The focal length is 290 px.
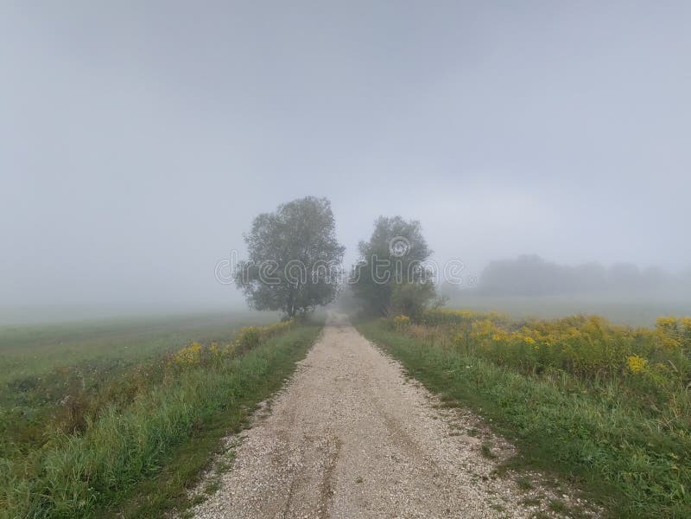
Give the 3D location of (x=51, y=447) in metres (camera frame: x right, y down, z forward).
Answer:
(-5.93, 3.79, 5.75)

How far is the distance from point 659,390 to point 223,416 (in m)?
10.4

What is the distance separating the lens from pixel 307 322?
35.5 m

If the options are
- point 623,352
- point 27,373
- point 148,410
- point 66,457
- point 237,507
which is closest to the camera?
point 237,507

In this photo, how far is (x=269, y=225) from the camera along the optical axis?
3322cm

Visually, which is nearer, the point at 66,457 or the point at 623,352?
the point at 66,457

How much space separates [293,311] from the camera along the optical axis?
34625mm

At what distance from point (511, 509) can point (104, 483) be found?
5778 mm

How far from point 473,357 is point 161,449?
10167 mm

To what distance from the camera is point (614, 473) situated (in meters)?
4.28

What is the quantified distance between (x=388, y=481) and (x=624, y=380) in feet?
25.4

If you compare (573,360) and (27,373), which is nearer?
(573,360)

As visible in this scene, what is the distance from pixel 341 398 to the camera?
8062 millimetres

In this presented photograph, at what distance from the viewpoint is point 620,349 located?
8555 millimetres

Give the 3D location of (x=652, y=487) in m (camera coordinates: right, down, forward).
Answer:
(4.13, 3.06, 3.84)

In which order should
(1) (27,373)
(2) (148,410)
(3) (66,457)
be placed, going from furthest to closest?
(1) (27,373)
(2) (148,410)
(3) (66,457)

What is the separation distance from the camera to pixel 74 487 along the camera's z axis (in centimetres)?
394

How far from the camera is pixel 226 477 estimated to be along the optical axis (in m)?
4.51

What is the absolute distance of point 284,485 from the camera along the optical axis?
4.25m

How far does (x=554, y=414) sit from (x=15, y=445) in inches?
473

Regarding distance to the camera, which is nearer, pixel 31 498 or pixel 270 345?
pixel 31 498

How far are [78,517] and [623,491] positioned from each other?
722 centimetres

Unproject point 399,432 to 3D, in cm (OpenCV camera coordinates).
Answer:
(111, 357, 588)
